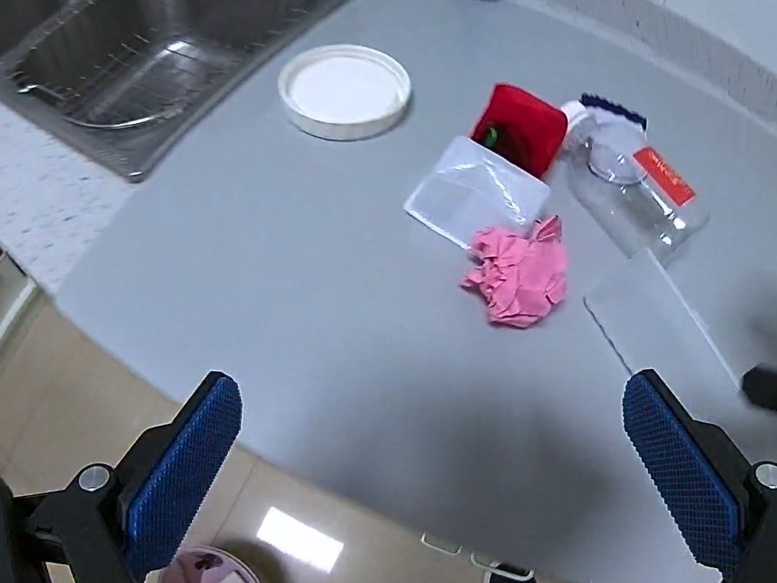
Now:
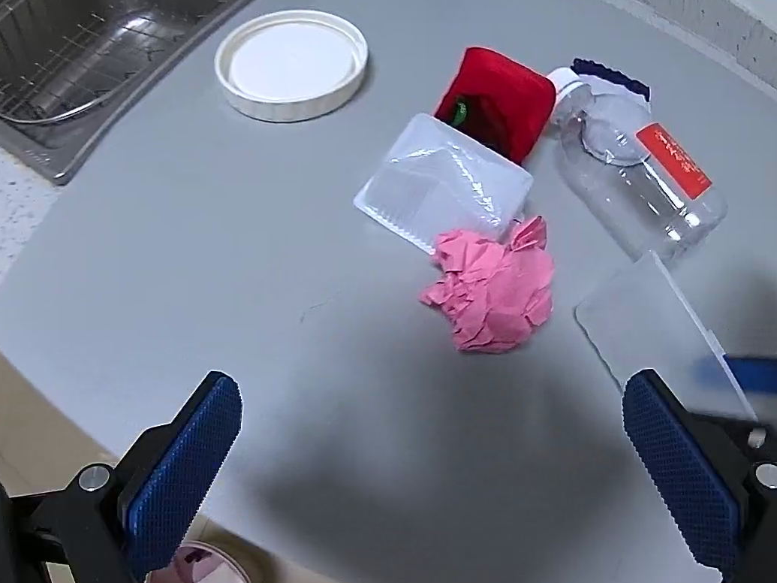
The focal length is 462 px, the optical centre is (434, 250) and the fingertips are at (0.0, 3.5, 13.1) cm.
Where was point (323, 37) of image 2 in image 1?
[371, 70]
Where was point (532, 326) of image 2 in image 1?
[551, 304]
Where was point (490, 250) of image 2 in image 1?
[518, 243]
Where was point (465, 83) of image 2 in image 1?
[495, 113]
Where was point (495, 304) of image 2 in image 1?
[523, 282]
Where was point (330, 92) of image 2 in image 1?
[381, 117]
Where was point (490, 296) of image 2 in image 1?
[519, 275]
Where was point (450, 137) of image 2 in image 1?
[485, 155]
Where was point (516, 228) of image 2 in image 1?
[538, 226]
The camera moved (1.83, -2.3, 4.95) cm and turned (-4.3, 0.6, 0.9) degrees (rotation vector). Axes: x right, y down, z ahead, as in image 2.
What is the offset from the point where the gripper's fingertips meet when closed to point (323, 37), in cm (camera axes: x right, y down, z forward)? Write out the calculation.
Match in image 1: (371, 70)
Lens distortion: too large to triangulate
Estimated depth: about 27.6 cm
Right of the camera: about -7.3 cm
Down from the camera: about -14.1 cm
From the fingertips = (right, down, depth) - fingertips = (-7.3, -14.1, 27.6) - (0.0, 3.5, 13.1) = (-7.3, -17.6, 14.5) cm
Between the fingers? no
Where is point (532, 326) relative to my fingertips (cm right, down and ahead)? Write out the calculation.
Match in image 1: (551, 304)
Lens distortion: small
Without the rotation = (551, 304) rotated by (4.3, -0.6, -0.9) degrees = (546, 267)
Disparity in y = 267 - 326 = -59 px
Pixels from centre = 267 - 250 = 17 px
Depth = (focal length * move down - pixels from centre * move ahead) / disparity = (462 * (-2.3) - 17 * 4.95) / (-59) = (-1062.6 - 84.15) / (-59) = -1146.75 / (-59) = 19.4 cm
Right of the camera: about 4.2 cm
Down from the camera: about 3.3 cm
From the fingertips = (right, down, depth) - fingertips = (4.2, 3.3, 19.4) - (0.0, 3.5, 13.1) = (4.2, -0.2, 6.3) cm
Between the fingers? no
